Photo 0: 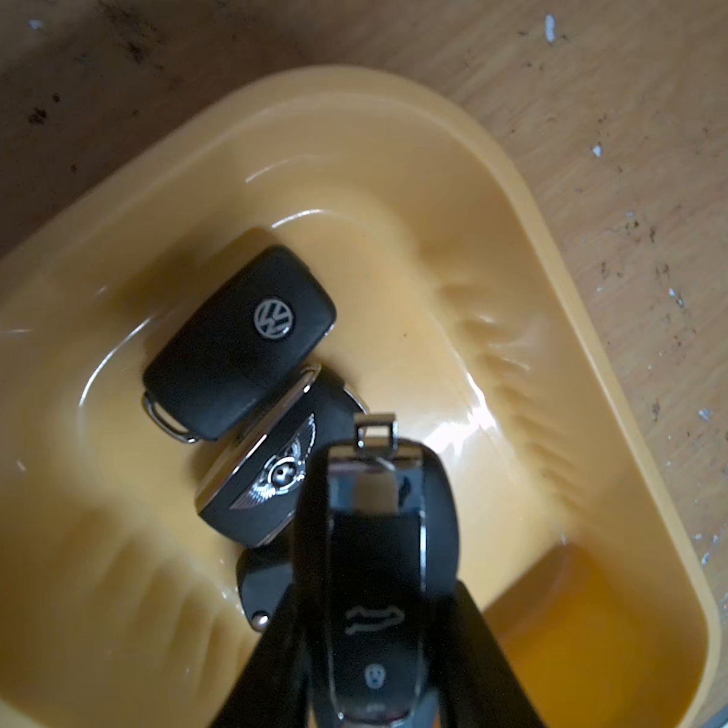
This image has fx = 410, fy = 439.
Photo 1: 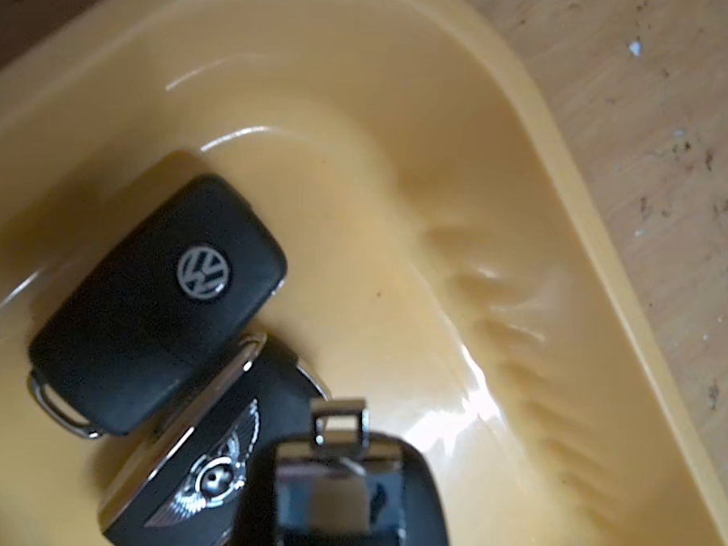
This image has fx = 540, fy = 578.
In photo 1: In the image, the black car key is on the left.
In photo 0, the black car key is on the left.
